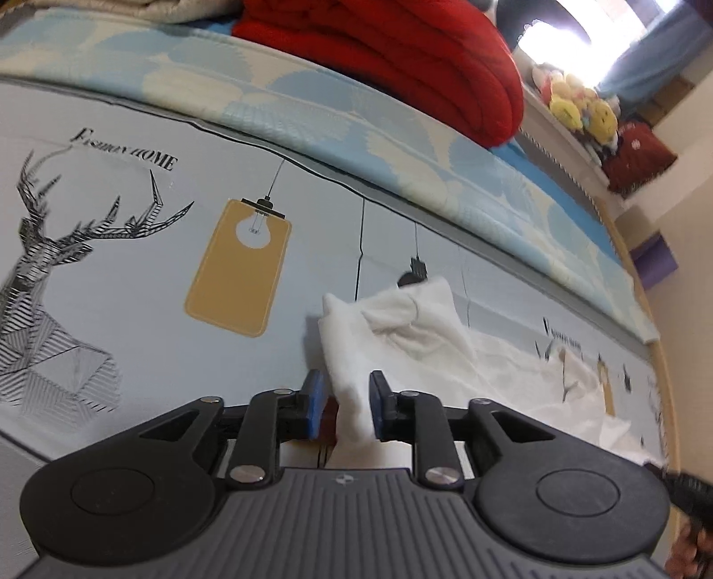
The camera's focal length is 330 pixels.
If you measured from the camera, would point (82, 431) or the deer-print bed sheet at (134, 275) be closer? Point (82, 431) is nearer.
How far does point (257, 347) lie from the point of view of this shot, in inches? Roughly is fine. The depth is 8 inches.
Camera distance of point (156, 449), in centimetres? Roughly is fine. The camera is 6 centimetres from point (156, 449).
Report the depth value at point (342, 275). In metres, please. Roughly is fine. I'd estimate 0.28 metres.
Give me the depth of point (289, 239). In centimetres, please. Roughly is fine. Roughly 27 centimetres from the viewpoint.
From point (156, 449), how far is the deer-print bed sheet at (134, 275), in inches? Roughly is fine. Approximately 7 inches.
